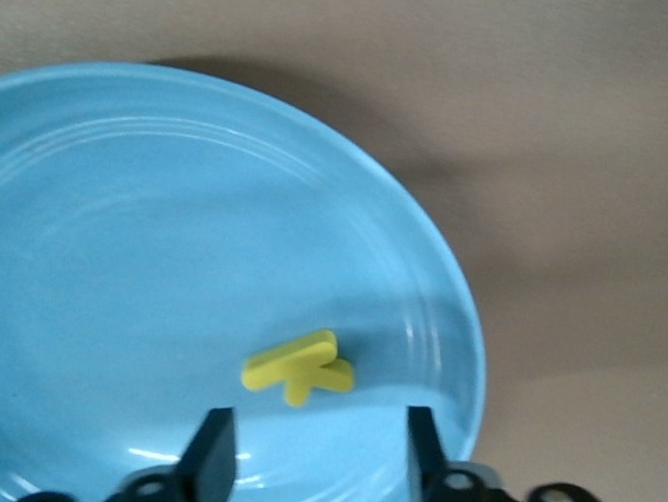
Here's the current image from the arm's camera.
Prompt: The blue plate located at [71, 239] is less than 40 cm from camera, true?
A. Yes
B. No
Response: A

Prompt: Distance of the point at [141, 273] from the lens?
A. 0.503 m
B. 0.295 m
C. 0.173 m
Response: C

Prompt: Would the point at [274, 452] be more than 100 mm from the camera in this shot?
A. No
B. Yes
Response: B

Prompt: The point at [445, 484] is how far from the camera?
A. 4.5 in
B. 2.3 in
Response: A

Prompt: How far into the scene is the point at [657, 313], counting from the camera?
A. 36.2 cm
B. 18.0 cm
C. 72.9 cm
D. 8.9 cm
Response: B

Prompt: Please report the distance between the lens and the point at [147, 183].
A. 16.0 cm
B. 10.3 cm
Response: A

